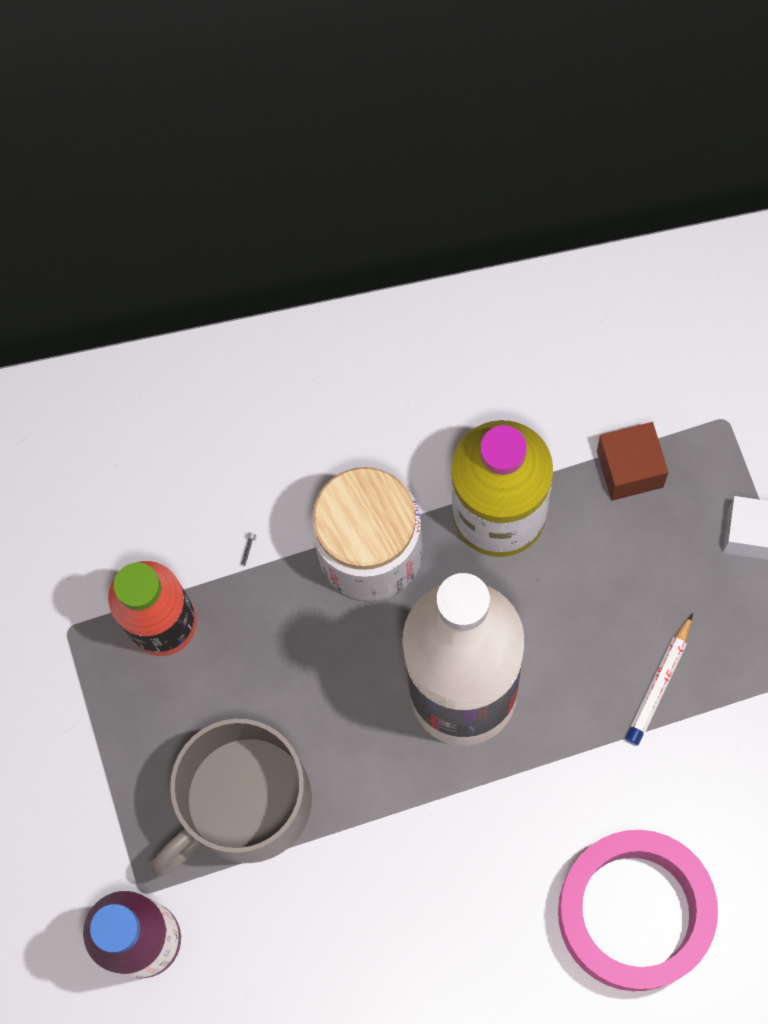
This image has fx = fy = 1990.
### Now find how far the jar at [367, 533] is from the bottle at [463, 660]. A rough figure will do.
0.2 meters

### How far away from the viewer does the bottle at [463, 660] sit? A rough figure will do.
1.2 meters

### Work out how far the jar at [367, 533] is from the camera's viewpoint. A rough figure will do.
1.3 meters

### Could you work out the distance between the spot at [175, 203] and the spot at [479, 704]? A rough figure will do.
0.7 meters

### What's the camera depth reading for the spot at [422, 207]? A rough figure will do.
1.9 meters

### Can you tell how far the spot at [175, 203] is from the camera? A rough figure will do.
1.8 meters

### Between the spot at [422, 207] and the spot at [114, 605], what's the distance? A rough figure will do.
0.7 meters

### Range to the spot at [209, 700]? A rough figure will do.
1.4 meters

